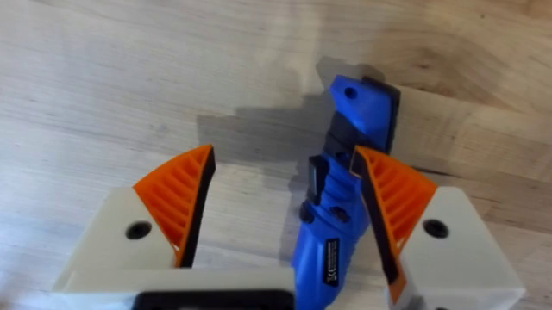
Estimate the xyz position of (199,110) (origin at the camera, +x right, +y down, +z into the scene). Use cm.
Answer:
(-5.6, -2.8, 22.0)

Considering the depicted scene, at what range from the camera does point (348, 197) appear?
195mm

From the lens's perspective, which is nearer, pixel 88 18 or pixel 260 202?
pixel 88 18

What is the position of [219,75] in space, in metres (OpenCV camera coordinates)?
(-0.040, -0.050, 0.208)

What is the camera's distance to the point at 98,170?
0.249 meters

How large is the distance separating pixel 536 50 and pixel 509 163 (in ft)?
0.263

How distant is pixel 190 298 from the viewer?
0.088 meters

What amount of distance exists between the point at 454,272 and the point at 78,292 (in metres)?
0.116

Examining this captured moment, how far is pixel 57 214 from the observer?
0.275 metres

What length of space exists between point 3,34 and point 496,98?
0.322 meters

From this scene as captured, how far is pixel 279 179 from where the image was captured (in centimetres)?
24.6

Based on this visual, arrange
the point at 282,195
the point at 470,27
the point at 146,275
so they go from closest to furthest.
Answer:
the point at 146,275 → the point at 470,27 → the point at 282,195

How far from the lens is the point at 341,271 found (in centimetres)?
19.5

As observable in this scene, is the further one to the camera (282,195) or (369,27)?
(282,195)

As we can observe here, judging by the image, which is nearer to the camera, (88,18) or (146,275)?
(146,275)

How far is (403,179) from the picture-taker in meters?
0.146

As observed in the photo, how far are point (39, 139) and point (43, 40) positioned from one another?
79 millimetres

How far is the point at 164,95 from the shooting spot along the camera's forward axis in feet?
0.710

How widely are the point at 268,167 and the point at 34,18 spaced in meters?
0.179

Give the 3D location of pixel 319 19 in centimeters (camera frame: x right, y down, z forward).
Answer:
(2.4, -7.9, 18.9)

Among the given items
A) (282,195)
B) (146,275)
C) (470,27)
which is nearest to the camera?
(146,275)

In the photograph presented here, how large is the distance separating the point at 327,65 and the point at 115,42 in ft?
0.447

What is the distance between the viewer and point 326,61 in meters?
0.200
